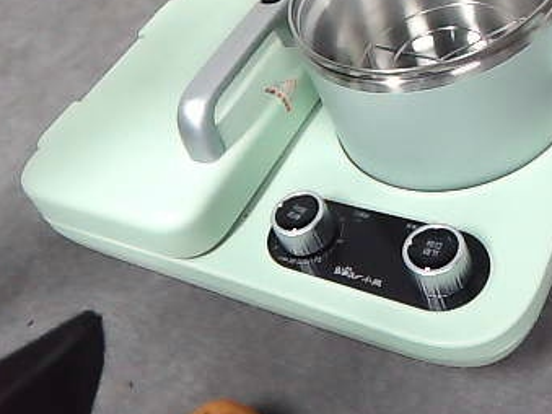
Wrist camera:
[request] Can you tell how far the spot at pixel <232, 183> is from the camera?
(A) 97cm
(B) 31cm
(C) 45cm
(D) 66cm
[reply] C
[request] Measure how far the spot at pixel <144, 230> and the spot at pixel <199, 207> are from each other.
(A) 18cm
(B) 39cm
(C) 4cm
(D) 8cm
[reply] C
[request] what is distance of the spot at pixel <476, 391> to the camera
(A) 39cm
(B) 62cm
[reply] A
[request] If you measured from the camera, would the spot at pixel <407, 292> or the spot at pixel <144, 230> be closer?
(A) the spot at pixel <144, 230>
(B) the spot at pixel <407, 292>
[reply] B
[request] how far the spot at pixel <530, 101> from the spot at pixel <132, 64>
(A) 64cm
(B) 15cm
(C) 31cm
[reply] C
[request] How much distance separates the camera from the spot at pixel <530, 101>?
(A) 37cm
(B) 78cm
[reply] A
